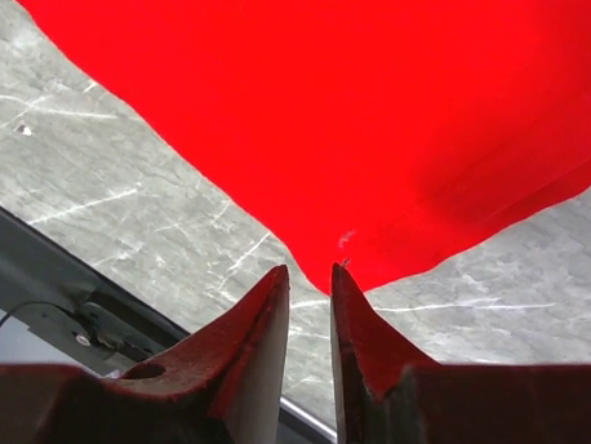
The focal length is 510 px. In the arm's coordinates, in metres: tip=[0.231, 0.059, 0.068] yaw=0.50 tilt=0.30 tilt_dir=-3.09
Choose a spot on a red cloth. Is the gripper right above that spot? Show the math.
Red cloth: at (398, 81)
Where the gripper would land: (354, 164)
Gap right in the image ≈ 0.014 m
Gap up in the image ≈ 0.036 m
Image right, in the arm's axes = (cos(yaw), sin(yaw)) = (cos(0.50), sin(0.50)) = (0.878, 0.479)
Image up, in the arm's axes = (-sin(yaw), cos(yaw)) = (-0.479, 0.878)
Move = gap right * image right + gap up * image up = 0.014 * (0.878, 0.479) + 0.036 * (-0.479, 0.878) = (-0.005, 0.038) m
Goal = tip + move = (0.231, 0.059) + (-0.005, 0.038) = (0.226, 0.097) m
Length of the move = sqrt((-0.005)^2 + 0.038^2) = 0.038 m
Lined up (within 0.02 m)? 0.038 >= 0.02, so no
